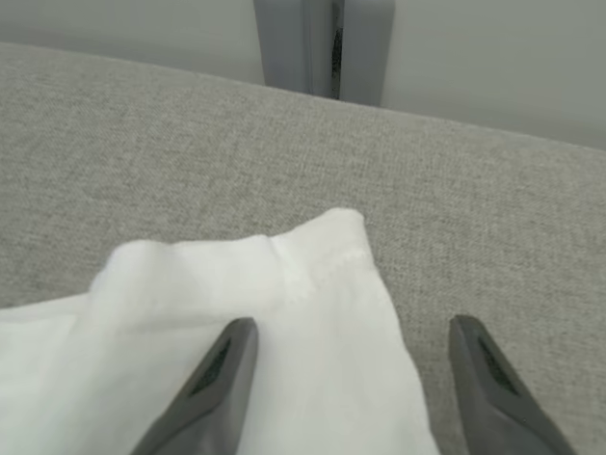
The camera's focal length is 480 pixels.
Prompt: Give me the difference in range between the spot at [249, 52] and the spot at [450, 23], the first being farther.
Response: The spot at [249, 52] is farther by 0.060 m.

